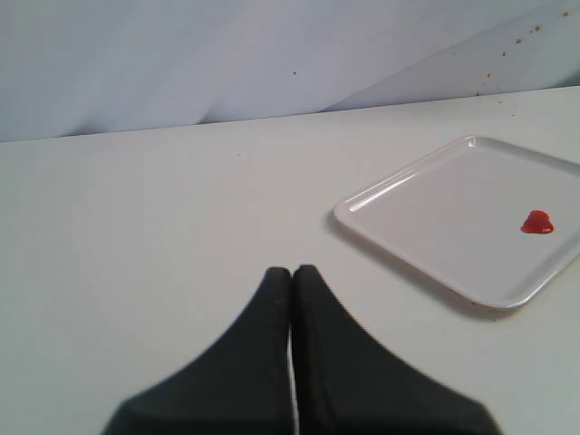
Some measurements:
the point at <533, 63> depth value ... 0.65 meters.
estimated 3D distance, the point at <533, 63> to the tray at <435, 218> ... 0.38 meters.
nearer item, the tray at <435, 218> vs the point at <236, 59> ... The tray at <435, 218>.
depth reading for the point at <438, 292> ... 0.35 meters.
